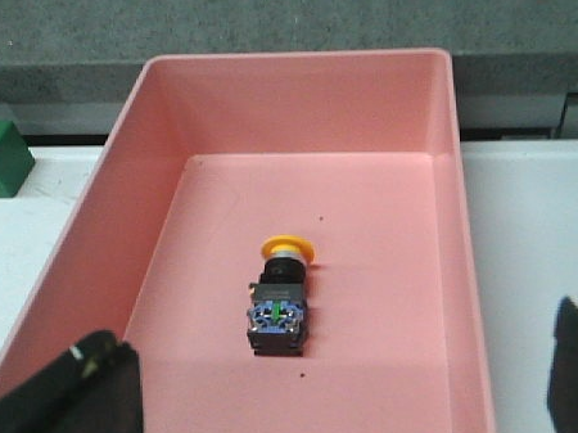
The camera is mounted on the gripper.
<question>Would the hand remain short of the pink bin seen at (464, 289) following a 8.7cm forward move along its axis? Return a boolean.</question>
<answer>true</answer>
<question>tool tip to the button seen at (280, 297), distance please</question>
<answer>297mm</answer>
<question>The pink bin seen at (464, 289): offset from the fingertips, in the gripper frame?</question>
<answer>right 68mm, then down 92mm, then forward 199mm</answer>
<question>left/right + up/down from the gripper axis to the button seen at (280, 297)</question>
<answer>left 35mm, then down 133mm</answer>
